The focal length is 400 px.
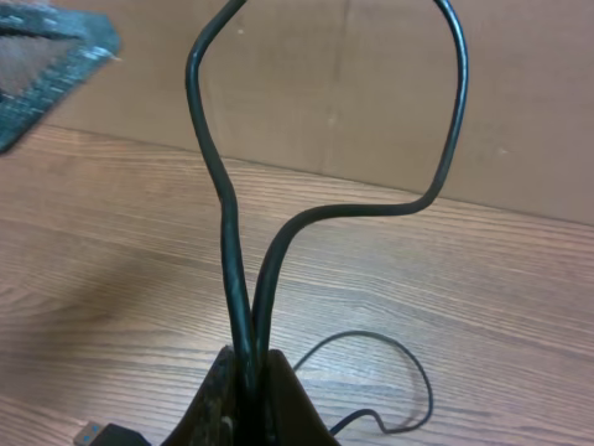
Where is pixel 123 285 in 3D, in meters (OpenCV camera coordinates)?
(-0.224, 0.081, 0.499)

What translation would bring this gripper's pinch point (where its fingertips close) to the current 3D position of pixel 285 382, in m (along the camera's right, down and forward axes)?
(0.007, -0.005, -0.020)

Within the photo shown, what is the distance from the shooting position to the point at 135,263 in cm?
51.2

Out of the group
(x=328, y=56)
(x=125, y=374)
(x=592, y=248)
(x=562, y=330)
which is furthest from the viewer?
(x=592, y=248)

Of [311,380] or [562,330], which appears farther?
[562,330]

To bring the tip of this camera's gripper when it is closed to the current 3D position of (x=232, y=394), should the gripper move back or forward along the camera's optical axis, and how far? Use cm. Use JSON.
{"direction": "back", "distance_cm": 2.5}

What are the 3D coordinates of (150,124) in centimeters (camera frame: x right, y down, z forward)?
(-20.7, -13.9, 55.0)

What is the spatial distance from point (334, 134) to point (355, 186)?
100 mm

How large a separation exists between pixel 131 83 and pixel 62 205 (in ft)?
0.68

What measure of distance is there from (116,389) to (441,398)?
1.200 ft

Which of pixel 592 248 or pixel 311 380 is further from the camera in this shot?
pixel 592 248

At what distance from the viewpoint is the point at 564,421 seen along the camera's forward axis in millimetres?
449

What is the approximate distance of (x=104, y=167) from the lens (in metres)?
0.57

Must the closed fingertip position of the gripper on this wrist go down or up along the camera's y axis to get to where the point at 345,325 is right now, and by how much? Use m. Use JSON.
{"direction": "down", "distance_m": 0.087}

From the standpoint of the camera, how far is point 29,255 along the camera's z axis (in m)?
0.51

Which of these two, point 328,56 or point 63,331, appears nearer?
point 328,56

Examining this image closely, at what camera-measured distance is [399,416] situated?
0.45 metres

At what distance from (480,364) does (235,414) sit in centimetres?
48.0

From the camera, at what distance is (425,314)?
49.4 cm

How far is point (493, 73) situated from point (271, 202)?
29.6 cm

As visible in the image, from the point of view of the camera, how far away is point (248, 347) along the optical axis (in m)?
0.09

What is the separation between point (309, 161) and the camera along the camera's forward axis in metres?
0.55

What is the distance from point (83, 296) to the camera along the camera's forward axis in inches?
19.35

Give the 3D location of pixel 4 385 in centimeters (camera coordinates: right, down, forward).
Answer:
(-34.7, 19.3, 44.3)

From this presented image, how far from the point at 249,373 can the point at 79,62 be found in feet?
0.52

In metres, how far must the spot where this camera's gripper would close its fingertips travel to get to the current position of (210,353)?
0.40

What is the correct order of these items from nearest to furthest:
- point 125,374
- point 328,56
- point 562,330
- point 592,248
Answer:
point 328,56
point 125,374
point 562,330
point 592,248
